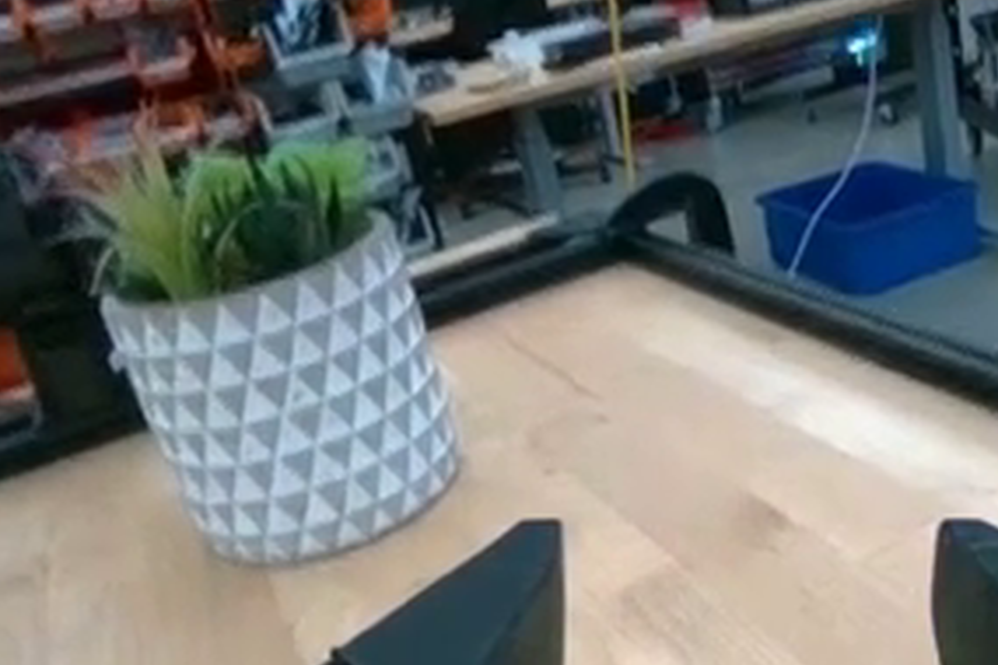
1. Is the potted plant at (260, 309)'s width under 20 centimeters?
yes
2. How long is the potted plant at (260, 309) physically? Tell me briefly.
17.9 centimeters or so.
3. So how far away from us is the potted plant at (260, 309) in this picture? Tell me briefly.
Depth: 45.1 centimeters.
